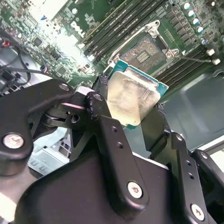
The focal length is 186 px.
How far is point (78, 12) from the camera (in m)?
0.273
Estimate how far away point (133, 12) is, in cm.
27.0
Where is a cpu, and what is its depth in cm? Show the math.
Location: (133, 98)
Edge pixels: (108, 84), (151, 109)
Apparent span = sqrt((151 - 108)^2 + (109 - 84)^2) = 50 px
Actual span ≈ 4.1 cm
Depth = focal length * actual span / apparent span = 186 * 4.1 / 50 = 15.3 cm
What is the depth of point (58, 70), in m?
0.323
